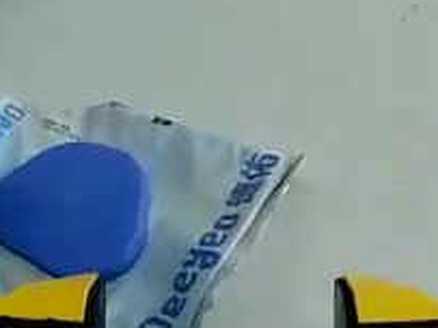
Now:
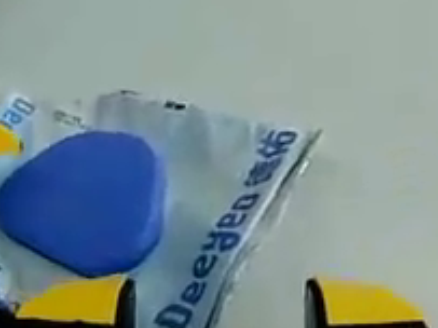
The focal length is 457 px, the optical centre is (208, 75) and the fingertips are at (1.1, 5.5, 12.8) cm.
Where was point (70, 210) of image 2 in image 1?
[57, 218]
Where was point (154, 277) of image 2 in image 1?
[136, 288]
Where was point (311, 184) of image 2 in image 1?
[292, 207]
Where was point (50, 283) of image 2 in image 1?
[24, 283]
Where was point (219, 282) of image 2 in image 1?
[199, 298]
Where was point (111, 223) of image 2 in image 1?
[96, 234]
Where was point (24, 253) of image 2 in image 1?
[11, 258]
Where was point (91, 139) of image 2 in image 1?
[80, 149]
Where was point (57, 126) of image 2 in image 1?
[46, 133]
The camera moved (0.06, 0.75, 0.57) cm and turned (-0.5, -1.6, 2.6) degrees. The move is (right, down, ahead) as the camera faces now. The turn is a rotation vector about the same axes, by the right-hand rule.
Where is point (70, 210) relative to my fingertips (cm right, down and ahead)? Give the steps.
Match in image 1: (57, 218)
Lens distortion: too large to triangulate
Depth ≈ 19.2 cm
Right of the camera ≈ -6.2 cm
Down from the camera ≈ 6.1 cm
Offset = (right, down, depth) - fingertips = (-6.2, 6.1, 19.2) - (1.1, 5.5, 12.8) = (-7.3, 0.6, 6.4) cm
Between the fingers? no
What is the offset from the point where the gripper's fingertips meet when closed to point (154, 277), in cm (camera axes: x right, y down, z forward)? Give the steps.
Match in image 1: (136, 288)
Lens distortion: too large to triangulate
Depth ≈ 14.9 cm
Right of the camera ≈ -1.9 cm
Down from the camera ≈ 7.1 cm
Offset = (right, down, depth) - fingertips = (-1.9, 7.1, 14.9) - (1.1, 5.5, 12.8) = (-3.0, 1.6, 2.1) cm
Between the fingers? no
